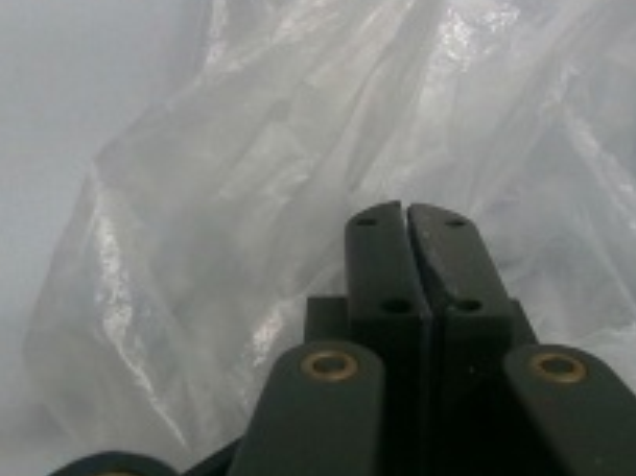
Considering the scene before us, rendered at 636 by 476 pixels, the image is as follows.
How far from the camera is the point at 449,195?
14.9 cm

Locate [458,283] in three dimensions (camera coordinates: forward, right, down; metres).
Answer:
(0.088, 0.019, 0.006)

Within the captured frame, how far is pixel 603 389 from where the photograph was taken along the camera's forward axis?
71 millimetres

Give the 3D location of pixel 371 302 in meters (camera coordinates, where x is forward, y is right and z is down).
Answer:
(0.084, 0.007, 0.008)

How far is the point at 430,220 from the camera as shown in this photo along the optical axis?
0.11 meters

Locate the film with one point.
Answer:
(321,139)

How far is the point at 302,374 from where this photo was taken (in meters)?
0.07

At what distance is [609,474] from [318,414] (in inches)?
1.09

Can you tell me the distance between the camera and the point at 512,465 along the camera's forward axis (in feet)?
0.24

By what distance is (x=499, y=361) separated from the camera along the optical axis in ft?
0.27

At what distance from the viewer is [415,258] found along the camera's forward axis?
0.320ft

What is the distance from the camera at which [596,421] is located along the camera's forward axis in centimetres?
6.6
